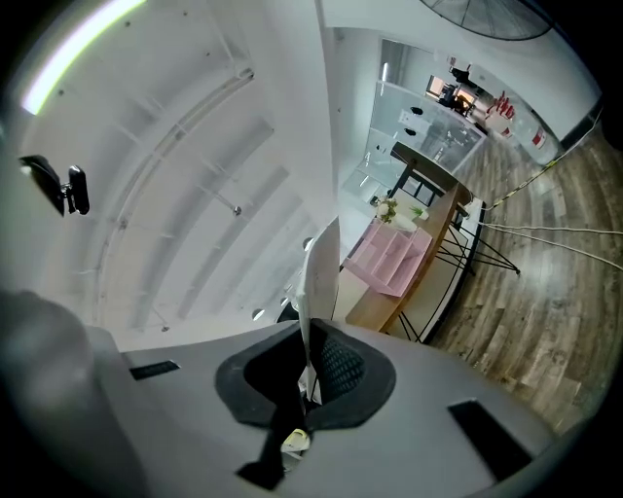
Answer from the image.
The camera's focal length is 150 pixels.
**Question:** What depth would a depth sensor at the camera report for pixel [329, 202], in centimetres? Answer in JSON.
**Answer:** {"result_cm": 380}

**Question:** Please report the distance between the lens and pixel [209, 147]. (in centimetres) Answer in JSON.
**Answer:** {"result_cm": 180}

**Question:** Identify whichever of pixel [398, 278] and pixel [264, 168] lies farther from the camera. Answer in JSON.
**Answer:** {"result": "pixel [264, 168]"}

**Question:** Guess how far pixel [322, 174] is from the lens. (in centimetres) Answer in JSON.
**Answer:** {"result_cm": 287}

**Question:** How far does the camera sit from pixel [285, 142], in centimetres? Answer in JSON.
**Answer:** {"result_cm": 257}

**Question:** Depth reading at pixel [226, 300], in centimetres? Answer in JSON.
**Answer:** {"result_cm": 444}

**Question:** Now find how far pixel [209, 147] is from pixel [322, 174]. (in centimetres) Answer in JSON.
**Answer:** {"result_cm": 214}

